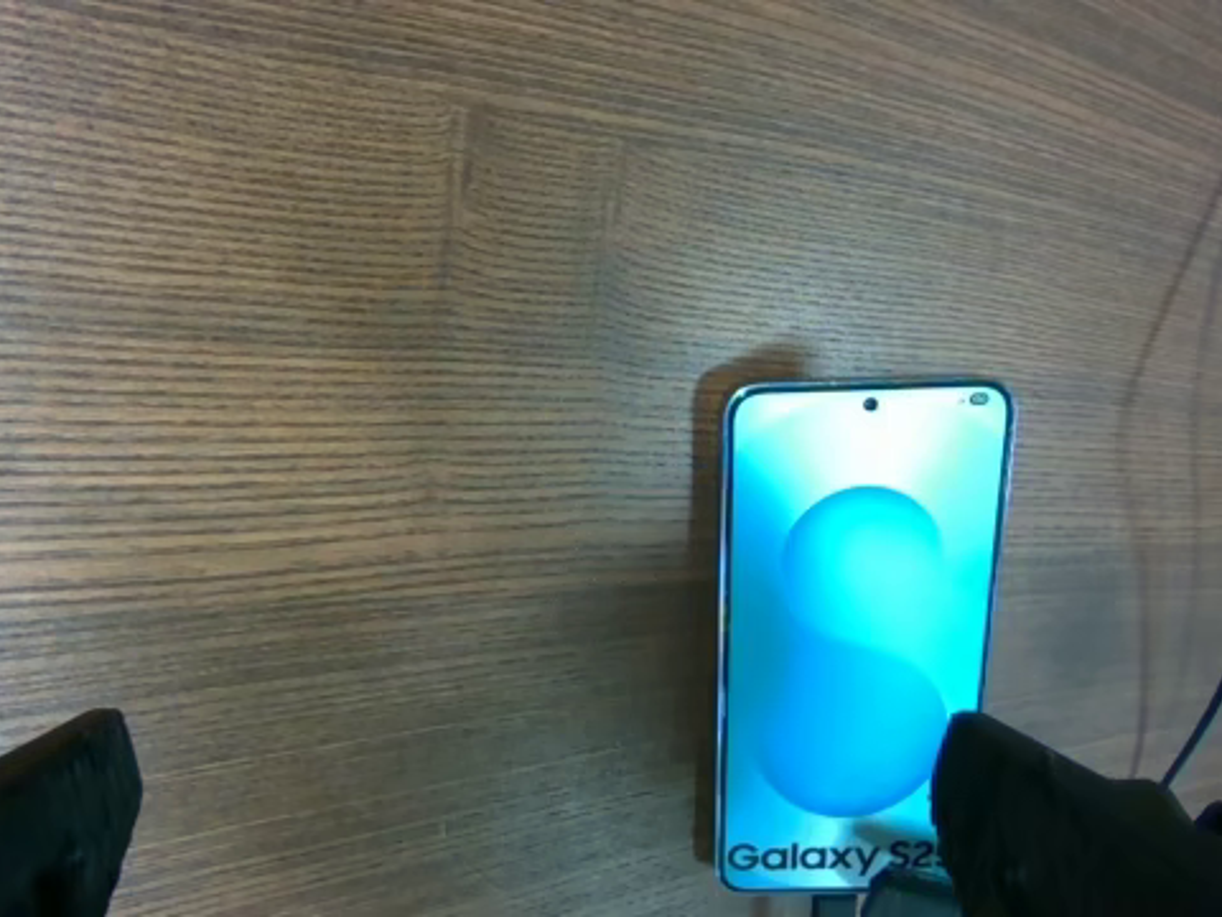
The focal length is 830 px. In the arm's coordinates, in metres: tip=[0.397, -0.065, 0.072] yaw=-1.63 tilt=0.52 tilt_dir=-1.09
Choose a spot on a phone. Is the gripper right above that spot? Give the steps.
Phone: at (864, 480)
Spot straight below the gripper: (359, 550)
Error right in the picture ~ 0.109 m
Error up in the picture ~ 0.011 m
Picture right, in the arm's axes = (cos(yaw), sin(yaw)) = (cos(-1.63), sin(-1.63)) = (-0.059, -0.998)
Picture up, in the arm's axes = (-sin(yaw), cos(yaw)) = (0.998, -0.059)
Move = error right * picture right + error up * picture up = 0.109 * (-0.059, -0.998) + 0.011 * (0.998, -0.059) = (0.005, -0.109) m
Goal = tip + move = (0.397, -0.065) + (0.005, -0.109) = (0.402, -0.174) m
Distance to move = sqrt(0.005**2 + (-0.109)**2) = 0.109 m
Lined up (within 0.02 m)? 0.109 >= 0.02, so no
